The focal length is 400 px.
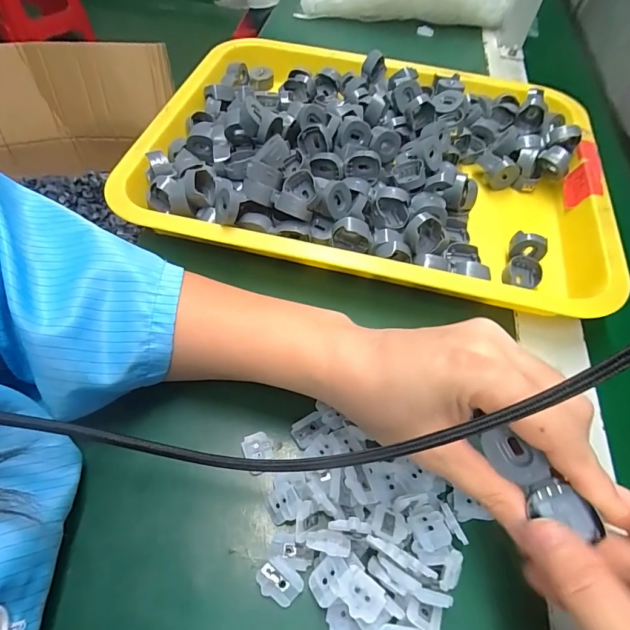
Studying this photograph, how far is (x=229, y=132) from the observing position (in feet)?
1.057

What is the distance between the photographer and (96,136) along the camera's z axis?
1057 millimetres

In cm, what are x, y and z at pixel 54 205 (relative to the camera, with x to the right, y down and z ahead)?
(-15.9, -6.7, 24.6)

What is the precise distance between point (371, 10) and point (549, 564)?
65.4 cm

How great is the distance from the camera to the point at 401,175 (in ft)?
1.103

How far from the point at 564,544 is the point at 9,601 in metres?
0.213

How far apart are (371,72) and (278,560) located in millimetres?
441

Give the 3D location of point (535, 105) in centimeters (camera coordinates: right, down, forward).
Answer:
(20.4, -19.3, 38.4)

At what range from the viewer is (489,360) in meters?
0.156

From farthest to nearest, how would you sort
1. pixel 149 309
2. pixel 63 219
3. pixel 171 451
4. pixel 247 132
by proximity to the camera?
pixel 247 132 → pixel 63 219 → pixel 149 309 → pixel 171 451

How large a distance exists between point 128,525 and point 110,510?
0.040 feet

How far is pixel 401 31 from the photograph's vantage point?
1.901 ft

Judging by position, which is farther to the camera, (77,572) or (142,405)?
(142,405)

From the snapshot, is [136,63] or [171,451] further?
[136,63]

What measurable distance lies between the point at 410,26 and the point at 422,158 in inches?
14.65

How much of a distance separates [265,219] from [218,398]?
0.140 meters

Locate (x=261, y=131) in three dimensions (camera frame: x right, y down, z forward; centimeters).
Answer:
(-4.2, -14.1, 31.7)

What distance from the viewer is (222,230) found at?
0.285m

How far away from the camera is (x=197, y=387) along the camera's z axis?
0.247 m

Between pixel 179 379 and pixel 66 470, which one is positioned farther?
pixel 179 379

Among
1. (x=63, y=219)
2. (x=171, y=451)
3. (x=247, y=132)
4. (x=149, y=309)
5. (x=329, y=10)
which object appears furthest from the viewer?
(x=329, y=10)

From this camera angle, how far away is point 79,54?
92.7cm

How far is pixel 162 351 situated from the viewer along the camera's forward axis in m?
0.210
